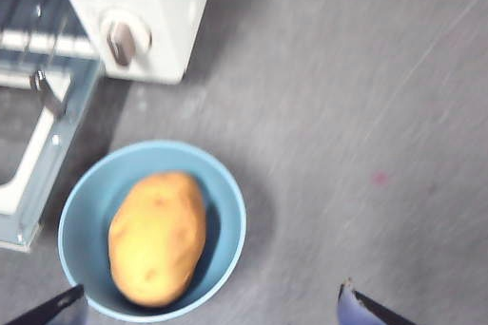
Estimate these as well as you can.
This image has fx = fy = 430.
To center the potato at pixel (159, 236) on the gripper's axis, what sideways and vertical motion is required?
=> left by 0.033 m, down by 0.037 m
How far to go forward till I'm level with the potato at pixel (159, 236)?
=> 0.129 m
